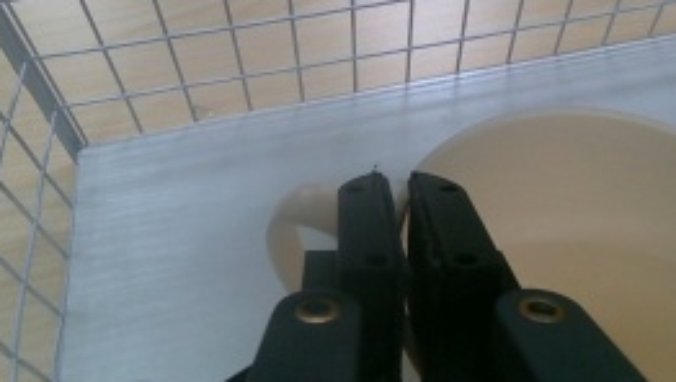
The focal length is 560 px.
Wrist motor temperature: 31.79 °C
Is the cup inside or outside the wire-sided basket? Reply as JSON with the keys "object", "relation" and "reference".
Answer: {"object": "cup", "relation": "inside", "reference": "wire-sided basket"}
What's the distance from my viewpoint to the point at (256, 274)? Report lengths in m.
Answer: 0.206
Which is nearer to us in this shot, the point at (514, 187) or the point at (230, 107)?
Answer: point at (514, 187)
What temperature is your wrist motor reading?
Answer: Your wrist motor is reading 31.79 °C.
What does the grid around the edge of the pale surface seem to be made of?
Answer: Metal wire
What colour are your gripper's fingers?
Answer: Your gripper's fingers are black.
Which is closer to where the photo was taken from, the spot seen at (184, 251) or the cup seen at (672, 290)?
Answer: cup
